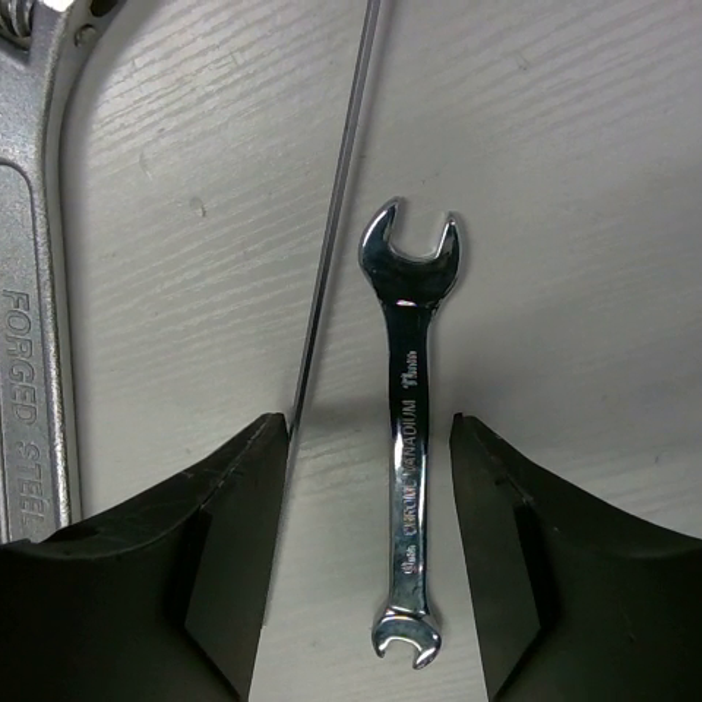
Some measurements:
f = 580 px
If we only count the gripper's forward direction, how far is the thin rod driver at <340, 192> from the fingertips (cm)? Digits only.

3.2

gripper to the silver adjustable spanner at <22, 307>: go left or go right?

left

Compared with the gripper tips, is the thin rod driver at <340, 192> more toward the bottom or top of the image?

top

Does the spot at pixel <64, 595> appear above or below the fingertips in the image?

below

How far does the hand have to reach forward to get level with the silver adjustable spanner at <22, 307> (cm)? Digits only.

2.1

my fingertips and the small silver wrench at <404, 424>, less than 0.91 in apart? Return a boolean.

true

